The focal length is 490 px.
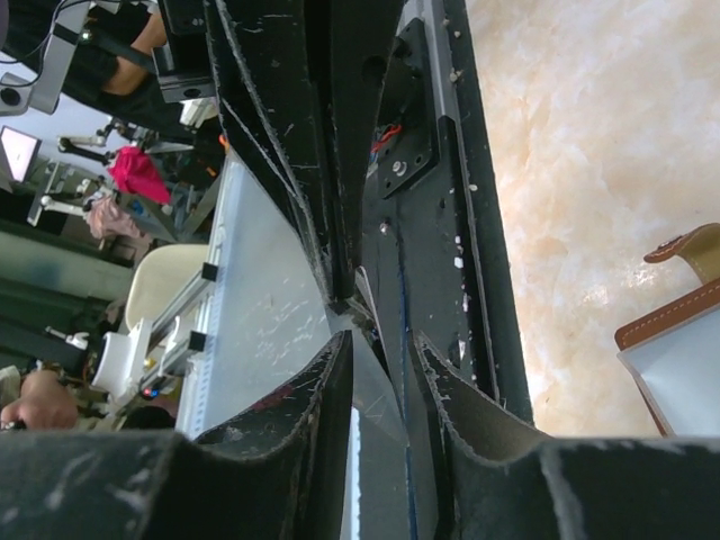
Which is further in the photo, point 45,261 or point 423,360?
point 45,261

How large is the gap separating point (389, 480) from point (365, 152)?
0.248 metres

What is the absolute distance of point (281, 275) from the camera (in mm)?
580

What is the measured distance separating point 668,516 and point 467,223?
33.5 cm

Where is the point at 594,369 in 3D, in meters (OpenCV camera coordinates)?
(0.117, 0.049, 0.233)

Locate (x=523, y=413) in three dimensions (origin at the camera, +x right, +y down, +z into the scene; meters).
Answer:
(0.091, 0.080, 0.263)

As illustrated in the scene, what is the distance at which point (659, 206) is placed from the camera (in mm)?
229

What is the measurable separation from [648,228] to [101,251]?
5.482 meters

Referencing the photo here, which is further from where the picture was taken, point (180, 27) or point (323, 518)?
point (180, 27)

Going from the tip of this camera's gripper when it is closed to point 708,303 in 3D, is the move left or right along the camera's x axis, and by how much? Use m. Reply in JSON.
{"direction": "right", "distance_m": 0.124}

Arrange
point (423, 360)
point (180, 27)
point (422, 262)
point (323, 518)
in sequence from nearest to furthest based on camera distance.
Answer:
point (323, 518), point (423, 360), point (180, 27), point (422, 262)

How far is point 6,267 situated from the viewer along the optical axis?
4275 mm

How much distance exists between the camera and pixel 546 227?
0.936ft

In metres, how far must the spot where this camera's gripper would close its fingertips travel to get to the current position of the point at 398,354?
0.216

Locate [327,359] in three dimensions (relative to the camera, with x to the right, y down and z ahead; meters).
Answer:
(-0.007, 0.021, 0.116)

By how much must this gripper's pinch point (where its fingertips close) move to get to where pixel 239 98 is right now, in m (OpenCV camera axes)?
(-0.046, -0.079, 0.017)

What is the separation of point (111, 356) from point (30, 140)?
260.6cm

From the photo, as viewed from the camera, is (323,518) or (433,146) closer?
(323,518)

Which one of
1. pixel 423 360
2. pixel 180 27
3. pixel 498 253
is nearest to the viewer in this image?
pixel 423 360

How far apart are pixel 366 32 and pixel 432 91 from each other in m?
0.325

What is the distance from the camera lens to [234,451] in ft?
0.204

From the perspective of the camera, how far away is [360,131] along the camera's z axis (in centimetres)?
14.6

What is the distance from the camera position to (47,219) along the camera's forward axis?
4.336 metres

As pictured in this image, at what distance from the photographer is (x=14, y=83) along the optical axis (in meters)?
0.700

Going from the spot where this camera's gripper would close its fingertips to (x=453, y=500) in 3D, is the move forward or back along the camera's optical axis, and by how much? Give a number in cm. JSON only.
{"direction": "back", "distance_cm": 10.1}

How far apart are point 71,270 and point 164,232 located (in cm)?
183.9

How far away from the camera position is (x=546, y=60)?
1.080 feet
